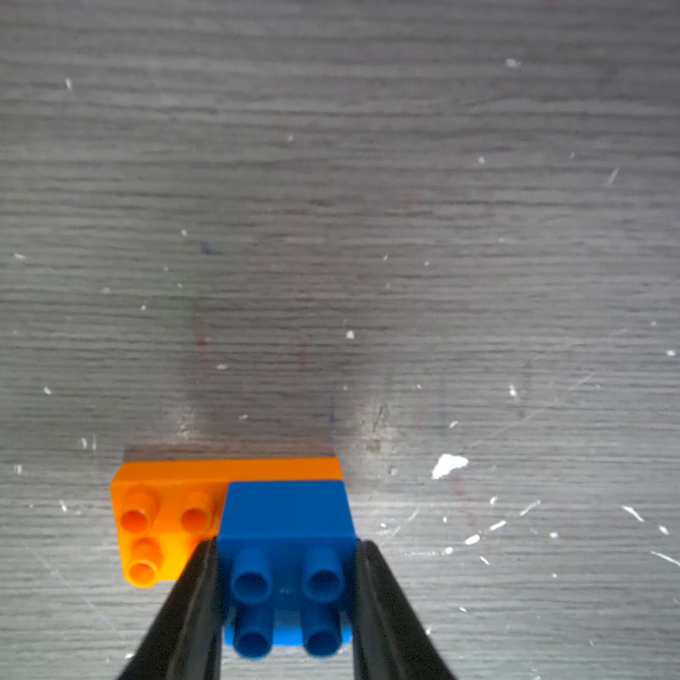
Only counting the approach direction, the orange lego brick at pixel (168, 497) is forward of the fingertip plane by 1.2 cm.
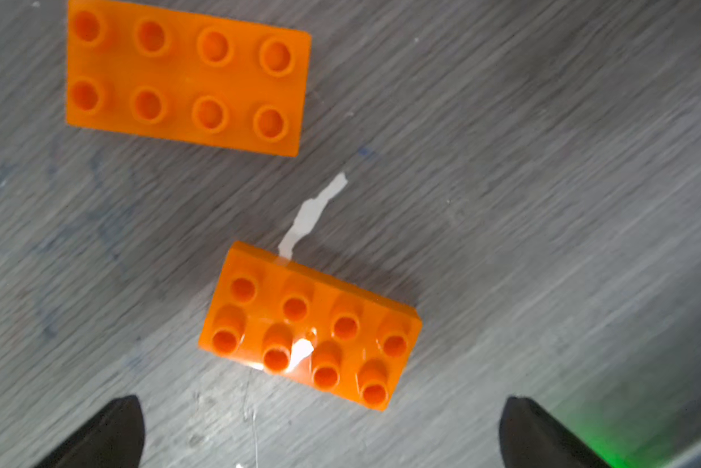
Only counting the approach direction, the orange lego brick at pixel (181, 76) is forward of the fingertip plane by 3.7 cm.
